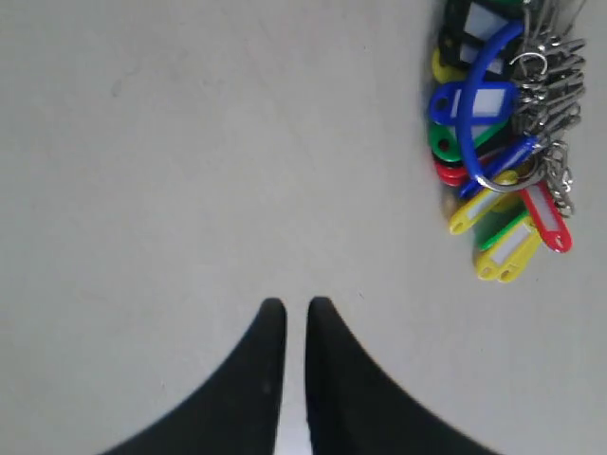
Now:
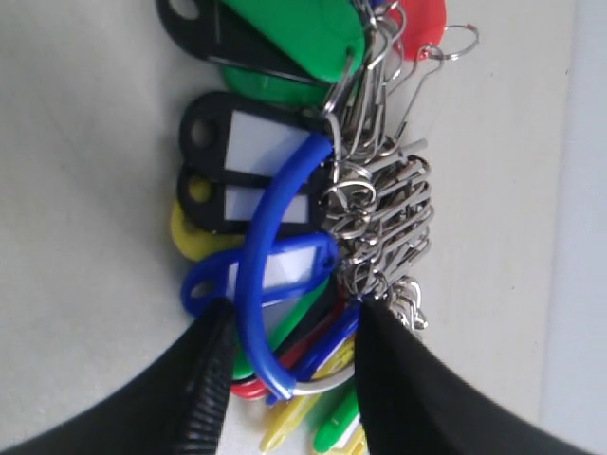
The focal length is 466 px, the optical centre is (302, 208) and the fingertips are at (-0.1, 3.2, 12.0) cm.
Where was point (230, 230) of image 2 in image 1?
[461, 68]
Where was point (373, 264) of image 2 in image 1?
[539, 119]
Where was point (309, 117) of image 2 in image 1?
[511, 11]
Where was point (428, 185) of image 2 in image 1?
[582, 73]
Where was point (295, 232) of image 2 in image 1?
[495, 79]
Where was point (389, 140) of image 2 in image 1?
[558, 37]
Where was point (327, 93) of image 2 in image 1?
out of view
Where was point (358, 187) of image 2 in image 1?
[535, 59]
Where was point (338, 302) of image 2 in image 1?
[511, 137]
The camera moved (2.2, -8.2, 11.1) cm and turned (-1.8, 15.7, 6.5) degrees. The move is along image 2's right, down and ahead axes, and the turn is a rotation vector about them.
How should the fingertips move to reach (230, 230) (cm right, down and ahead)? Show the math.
Same point in image 1: (461, 68)
Lens distortion: small
Without the rotation = (461, 68) rotated by (1.8, -15.7, -6.5) degrees = (312, 50)
Parallax in y = 50 - 230 = -180 px
Pixels from centre = 50 - 208 = -158 px
Depth = (focal length * move down - pixels from centre * move ahead) / parallax = (466 * (-8.2) - (-158) * 11.1) / (-180) = (-3821.2 - (-1753.8)) / (-180) = -2067.4 / (-180) = 11.5 cm
Right of the camera = (x - centre x) * depth / focal length = (230 - 302) * 11.5 / 466 = -1.8 cm
Down from the camera = (y - centre y) * depth / focal length = (230 - 208) * 11.5 / 466 = 0.5 cm
From the fingertips = (right, down, depth) - fingertips = (-1.8, 0.5, 11.5) - (-0.1, 3.2, 12.0) = (-1.7, -2.7, -0.5) cm
Between the fingers? no
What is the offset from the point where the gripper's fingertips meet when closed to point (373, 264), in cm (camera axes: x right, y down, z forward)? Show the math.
Same point in image 1: (539, 119)
Lens distortion: small
Without the rotation = (539, 119) rotated by (1.8, -15.7, -6.5) degrees = (385, 95)
Parallax in y = 95 - 264 = -169 px
Pixels from centre = 95 - 208 = -113 px
Depth = (focal length * move down - pixels from centre * move ahead) / parallax = (466 * (-8.2) - (-113) * 11.1) / (-169) = (-3821.2 - (-1254.3)) / (-169) = -2566.9 / (-169) = 15.2 cm
Right of the camera = (x - centre x) * depth / focal length = (373 - 302) * 15.2 / 466 = 2.3 cm
Down from the camera = (y - centre y) * depth / focal length = (264 - 208) * 15.2 / 466 = 1.8 cm
From the fingertips = (right, down, depth) - fingertips = (2.3, 1.8, 15.2) - (-0.1, 3.2, 12.0) = (2.4, -1.4, 3.2) cm
Between the fingers? no
